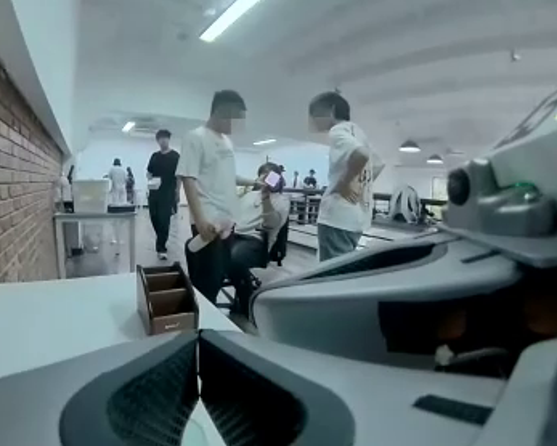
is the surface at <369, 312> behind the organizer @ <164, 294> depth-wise nope
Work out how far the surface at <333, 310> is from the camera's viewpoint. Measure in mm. 84 millimetres
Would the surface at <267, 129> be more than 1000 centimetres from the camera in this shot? nope
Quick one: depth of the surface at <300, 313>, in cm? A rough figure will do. 9 centimetres
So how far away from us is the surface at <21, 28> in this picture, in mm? 235 millimetres
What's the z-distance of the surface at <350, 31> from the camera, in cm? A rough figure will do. 294 centimetres
